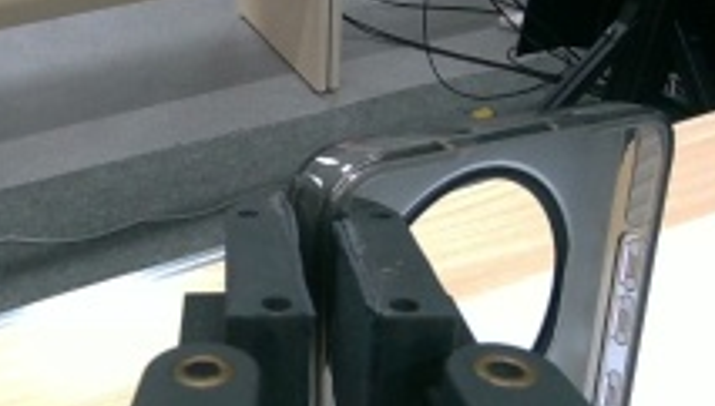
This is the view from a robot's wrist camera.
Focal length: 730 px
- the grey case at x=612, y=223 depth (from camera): 169 millimeters
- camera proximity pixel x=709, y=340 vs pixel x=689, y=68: pixel x=709, y=340
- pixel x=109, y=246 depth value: 1382 millimeters
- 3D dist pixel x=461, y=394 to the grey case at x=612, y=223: 110 millimeters
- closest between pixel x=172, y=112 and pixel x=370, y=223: pixel x=370, y=223
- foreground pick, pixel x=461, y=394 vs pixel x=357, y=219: pixel x=461, y=394
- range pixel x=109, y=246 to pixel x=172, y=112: 506 millimeters
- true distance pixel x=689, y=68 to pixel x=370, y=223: 1516 millimeters
